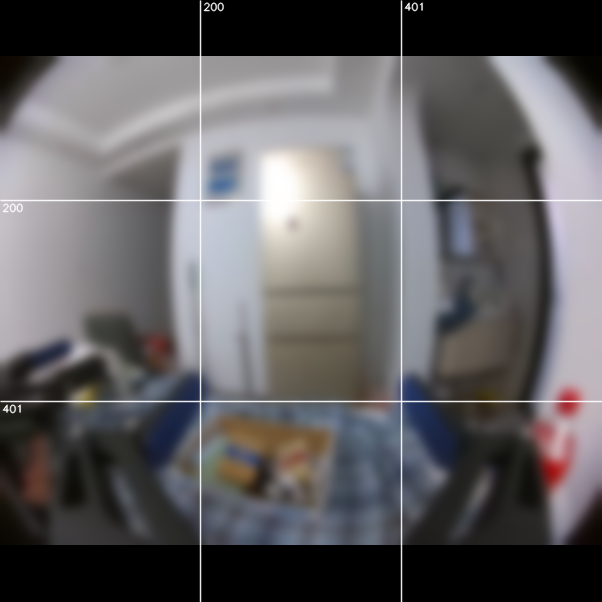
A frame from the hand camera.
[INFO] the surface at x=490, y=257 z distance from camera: 148cm
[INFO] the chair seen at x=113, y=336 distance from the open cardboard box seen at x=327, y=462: 109cm
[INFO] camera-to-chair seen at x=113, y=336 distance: 84cm
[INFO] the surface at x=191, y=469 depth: 29cm
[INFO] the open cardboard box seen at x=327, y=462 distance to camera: 31cm
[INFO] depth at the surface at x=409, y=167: 110cm
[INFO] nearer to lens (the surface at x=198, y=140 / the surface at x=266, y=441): the surface at x=266, y=441
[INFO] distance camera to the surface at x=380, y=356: 165cm
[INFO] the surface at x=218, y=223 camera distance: 167cm
